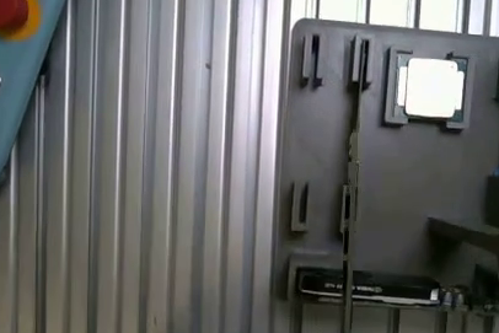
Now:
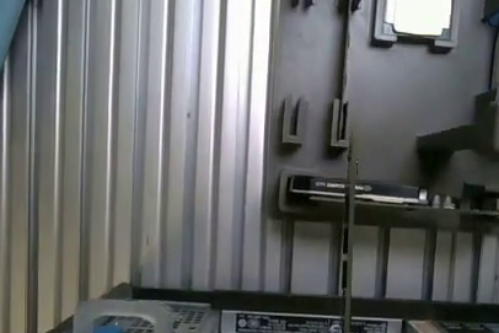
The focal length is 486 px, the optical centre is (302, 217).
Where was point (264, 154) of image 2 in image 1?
[273, 236]
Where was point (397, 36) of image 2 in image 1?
[408, 118]
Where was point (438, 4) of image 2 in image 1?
[449, 85]
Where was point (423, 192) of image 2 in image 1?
[434, 291]
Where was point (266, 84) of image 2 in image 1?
[274, 164]
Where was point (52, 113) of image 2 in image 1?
[59, 195]
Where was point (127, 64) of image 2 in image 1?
[134, 146]
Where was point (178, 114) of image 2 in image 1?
[186, 194]
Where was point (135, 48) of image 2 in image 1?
[143, 130]
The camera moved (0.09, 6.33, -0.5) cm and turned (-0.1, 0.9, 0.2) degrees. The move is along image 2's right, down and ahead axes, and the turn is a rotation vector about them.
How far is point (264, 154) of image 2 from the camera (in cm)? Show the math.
In image 1: (273, 236)
Lens distortion: small
With the camera's turn undone = (273, 236) rotated by (0.1, -0.9, -0.2) degrees = (265, 235)
Shift in y = 235 − 154 = 81 px
Pixels from centre = 235 − 217 = 18 px
Depth = (focal length × move down − pixels from centre × move ahead) / shift = (486 × 6.33 − 18 × (-0.5)) / 81 = (3076.38 − (-9)) / 81 = 3085.38 / 81 = 38.1 cm
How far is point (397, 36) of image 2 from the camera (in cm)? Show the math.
In image 1: (408, 118)
Lens distortion: small
With the camera's turn undone = (408, 118) rotated by (0.1, -0.9, -0.2) degrees = (400, 117)
Shift in y = 117 − 36 = 81 px
Pixels from centre = 117 − 217 = -100 px
Depth = (focal length × move down − pixels from centre × move ahead) / shift = (486 × 6.33 − (-100) × (-0.5)) / 81 = (3076.38 − 50) / 81 = 3026.38 / 81 = 37.4 cm
